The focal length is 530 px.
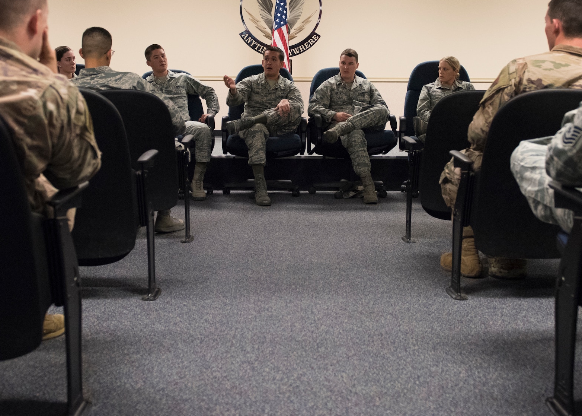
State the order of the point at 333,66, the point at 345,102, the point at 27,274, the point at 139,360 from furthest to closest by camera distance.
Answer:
the point at 333,66
the point at 345,102
the point at 139,360
the point at 27,274

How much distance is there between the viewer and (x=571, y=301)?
118 centimetres

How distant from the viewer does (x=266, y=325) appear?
1773mm

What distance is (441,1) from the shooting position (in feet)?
21.4

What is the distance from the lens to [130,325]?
1.78m

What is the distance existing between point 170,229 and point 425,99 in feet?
7.02

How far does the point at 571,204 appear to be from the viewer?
1170 millimetres

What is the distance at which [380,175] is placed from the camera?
3998mm

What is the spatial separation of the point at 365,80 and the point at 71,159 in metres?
3.42

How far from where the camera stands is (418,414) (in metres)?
1.27

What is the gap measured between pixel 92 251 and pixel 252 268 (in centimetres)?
80

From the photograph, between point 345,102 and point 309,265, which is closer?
point 309,265

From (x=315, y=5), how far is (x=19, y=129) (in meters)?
5.94

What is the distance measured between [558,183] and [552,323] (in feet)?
2.48

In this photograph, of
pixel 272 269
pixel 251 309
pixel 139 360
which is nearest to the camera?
pixel 139 360

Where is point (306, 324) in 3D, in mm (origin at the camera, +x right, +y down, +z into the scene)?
(52, 385, 1785)

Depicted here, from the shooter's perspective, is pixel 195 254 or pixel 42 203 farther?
pixel 195 254

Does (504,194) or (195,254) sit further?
(195,254)

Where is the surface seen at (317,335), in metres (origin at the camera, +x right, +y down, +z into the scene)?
(0.09, 0.40, 1.70)

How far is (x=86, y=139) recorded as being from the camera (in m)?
1.18

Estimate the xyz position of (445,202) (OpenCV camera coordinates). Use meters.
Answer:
(0.65, -0.02, 2.22)

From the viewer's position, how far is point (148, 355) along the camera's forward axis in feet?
5.15

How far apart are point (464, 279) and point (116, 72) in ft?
6.25
